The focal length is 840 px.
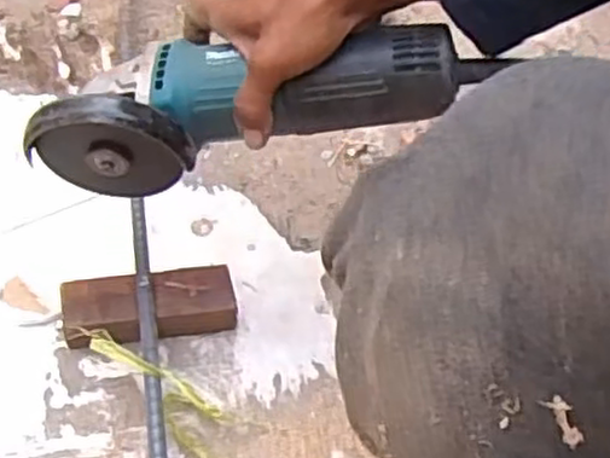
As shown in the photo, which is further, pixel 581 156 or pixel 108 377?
pixel 108 377

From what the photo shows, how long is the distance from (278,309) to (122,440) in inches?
6.31

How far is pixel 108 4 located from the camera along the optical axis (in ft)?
2.93

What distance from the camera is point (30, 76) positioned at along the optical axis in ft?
2.64

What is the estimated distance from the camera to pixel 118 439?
572 mm

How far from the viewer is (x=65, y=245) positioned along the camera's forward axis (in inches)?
26.08

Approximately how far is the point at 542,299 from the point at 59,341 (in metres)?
0.49

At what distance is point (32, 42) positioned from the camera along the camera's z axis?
840 mm

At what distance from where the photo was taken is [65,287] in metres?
0.60

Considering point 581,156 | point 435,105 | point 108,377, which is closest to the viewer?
point 581,156

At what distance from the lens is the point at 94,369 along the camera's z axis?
597 millimetres

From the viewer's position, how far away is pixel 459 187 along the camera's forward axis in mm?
211

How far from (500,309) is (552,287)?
13 millimetres

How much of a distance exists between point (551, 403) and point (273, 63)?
0.34 m

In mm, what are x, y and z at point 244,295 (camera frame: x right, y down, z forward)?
(-49, 53, 665)

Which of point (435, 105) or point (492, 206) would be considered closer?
point (492, 206)

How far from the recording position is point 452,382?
0.21 meters

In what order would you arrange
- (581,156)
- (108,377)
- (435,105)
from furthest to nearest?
1. (108,377)
2. (435,105)
3. (581,156)

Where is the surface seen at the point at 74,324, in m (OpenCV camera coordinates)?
(-0.166, 0.069, 0.592)

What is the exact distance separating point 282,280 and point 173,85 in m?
0.21

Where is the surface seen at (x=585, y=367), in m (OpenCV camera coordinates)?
(0.061, 0.031, 0.192)

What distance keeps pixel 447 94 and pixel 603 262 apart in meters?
0.34

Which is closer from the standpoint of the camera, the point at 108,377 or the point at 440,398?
the point at 440,398
